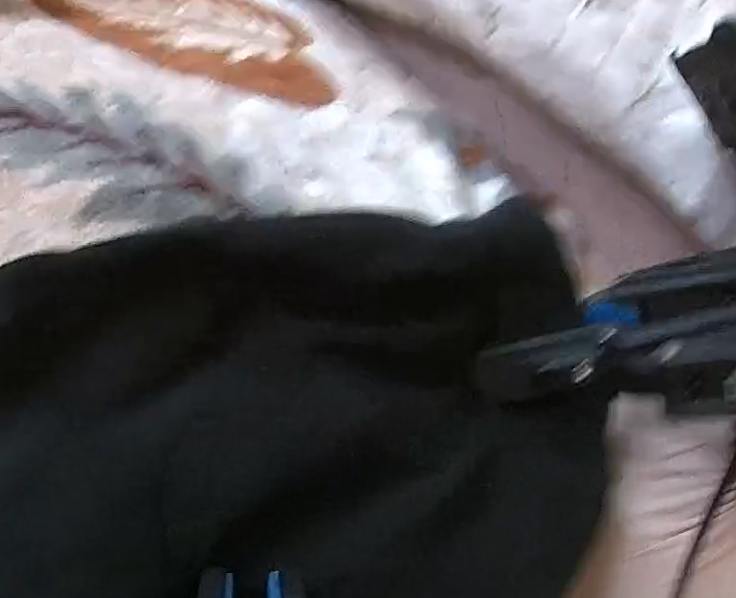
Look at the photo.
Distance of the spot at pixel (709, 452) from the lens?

20.5 centimetres

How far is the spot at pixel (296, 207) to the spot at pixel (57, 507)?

13.0 centimetres

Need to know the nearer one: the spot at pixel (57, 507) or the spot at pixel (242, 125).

the spot at pixel (57, 507)

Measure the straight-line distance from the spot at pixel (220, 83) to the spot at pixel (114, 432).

16.3 centimetres

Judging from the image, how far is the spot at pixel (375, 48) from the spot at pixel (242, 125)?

14.4 centimetres

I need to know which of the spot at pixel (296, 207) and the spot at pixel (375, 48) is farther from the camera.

the spot at pixel (375, 48)

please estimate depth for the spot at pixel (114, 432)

11.4 centimetres

